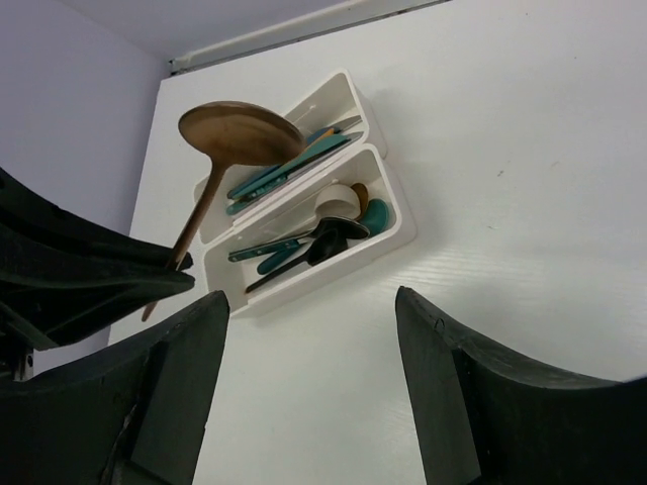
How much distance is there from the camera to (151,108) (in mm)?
778

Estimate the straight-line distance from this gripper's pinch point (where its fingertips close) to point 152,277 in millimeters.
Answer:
118

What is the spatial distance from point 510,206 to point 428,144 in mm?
107

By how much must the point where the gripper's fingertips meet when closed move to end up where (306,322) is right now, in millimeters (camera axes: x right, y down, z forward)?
(-16, 71, 317)

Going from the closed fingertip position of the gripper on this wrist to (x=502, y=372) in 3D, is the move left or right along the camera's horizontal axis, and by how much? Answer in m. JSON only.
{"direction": "right", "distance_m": 0.037}

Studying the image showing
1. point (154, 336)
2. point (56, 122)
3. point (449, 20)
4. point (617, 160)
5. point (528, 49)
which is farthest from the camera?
point (56, 122)

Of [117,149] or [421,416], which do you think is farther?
[117,149]

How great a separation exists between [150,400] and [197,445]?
0.039 m

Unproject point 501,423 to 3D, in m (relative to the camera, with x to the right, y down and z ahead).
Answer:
(0.027, 0.027, 0.061)

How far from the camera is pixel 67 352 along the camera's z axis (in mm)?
703

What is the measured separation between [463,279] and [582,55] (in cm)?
21.7

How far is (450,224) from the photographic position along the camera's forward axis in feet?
1.258

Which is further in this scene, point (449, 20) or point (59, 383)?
point (449, 20)

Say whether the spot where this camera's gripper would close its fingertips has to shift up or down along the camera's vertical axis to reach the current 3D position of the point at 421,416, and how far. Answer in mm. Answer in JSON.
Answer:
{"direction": "down", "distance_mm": 30}

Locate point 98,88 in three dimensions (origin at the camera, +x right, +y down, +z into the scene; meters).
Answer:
(-0.402, -0.279, 0.700)

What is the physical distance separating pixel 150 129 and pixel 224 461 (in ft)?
2.015

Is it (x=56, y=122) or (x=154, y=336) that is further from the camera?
(x=56, y=122)

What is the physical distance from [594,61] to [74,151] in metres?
0.747

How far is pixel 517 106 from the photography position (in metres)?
0.363

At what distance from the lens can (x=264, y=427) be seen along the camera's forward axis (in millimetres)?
480

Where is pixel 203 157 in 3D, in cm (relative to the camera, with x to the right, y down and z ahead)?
(-19.5, -14.2, 63.8)

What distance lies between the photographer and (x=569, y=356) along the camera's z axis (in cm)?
30.9

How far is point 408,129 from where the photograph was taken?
42.7 centimetres

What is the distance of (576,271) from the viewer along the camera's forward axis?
0.315 metres

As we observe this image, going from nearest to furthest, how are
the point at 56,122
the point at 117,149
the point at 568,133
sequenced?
the point at 568,133 → the point at 56,122 → the point at 117,149

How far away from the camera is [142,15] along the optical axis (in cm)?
64.3
